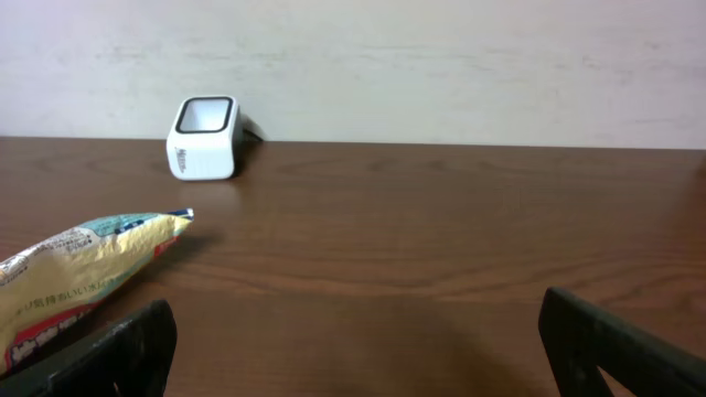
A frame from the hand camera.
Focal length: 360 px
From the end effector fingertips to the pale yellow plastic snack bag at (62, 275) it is 10.0 in.
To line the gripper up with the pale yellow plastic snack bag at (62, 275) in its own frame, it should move 8.0 in to the left and 3.2 in down.
